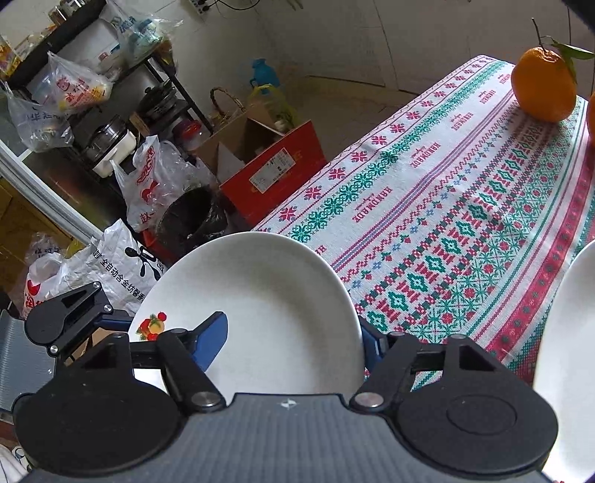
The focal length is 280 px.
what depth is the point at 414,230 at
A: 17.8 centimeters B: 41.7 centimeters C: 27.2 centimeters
A
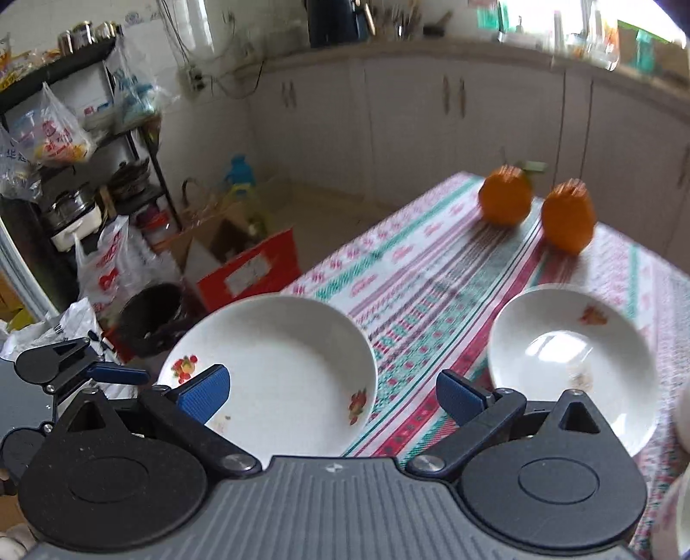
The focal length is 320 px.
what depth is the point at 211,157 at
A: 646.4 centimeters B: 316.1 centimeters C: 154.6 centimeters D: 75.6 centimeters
C
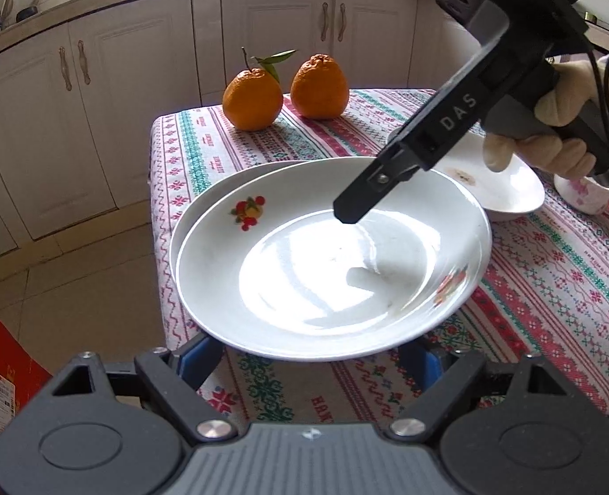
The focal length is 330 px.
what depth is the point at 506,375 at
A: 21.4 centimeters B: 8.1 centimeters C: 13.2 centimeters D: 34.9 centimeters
B
